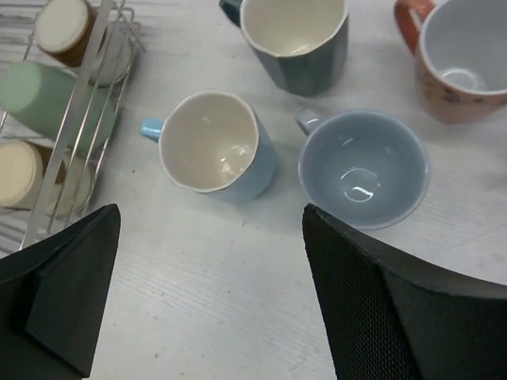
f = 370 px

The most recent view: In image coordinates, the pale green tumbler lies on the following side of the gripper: left.
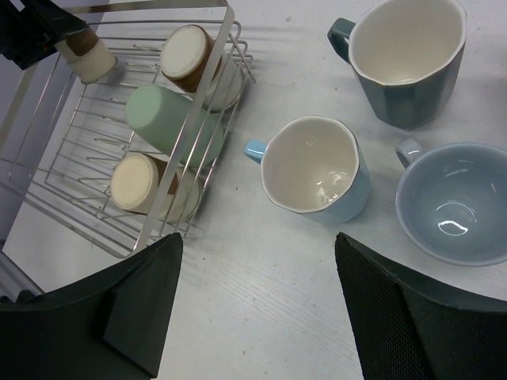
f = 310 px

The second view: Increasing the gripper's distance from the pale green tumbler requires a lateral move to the right.
